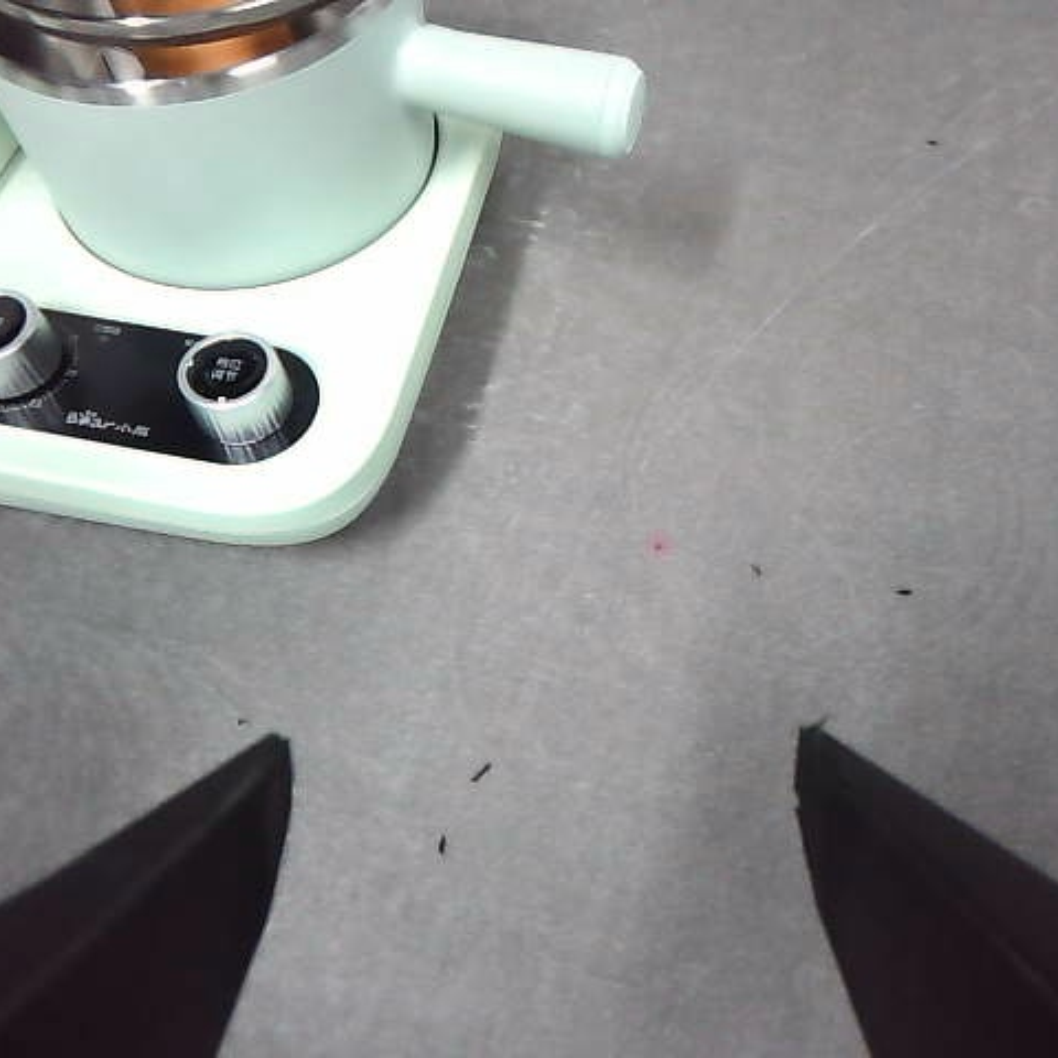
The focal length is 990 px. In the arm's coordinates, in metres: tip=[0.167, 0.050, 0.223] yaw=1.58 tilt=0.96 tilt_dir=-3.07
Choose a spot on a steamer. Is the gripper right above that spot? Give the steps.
Steamer: at (210, 179)
Going straight down, the gripper lands at: (598, 1010)
Gap right in the picture: about -0.116 m
Gap up in the picture: about 0.229 m
Picture right, in the arm's axes = (cos(yaw), sin(yaw)) = (cos(1.58), sin(1.58)) = (-0.009, 1.000)
Picture up, in the arm's axes = (-sin(yaw), cos(yaw)) = (-1.000, -0.009)
Move = gap right * picture right + gap up * picture up = -0.116 * (-0.009, 1.000) + 0.229 * (-1.000, -0.009) = (-0.228, -0.118) m
Goal = tip + move = (0.167, 0.050) + (-0.228, -0.118) = (-0.061, -0.068) m
Length of the move = sqrt((-0.228)^2 + (-0.118)^2) = 0.257 m
Lined up (within 0.02 m)? 0.257 >= 0.02, so no
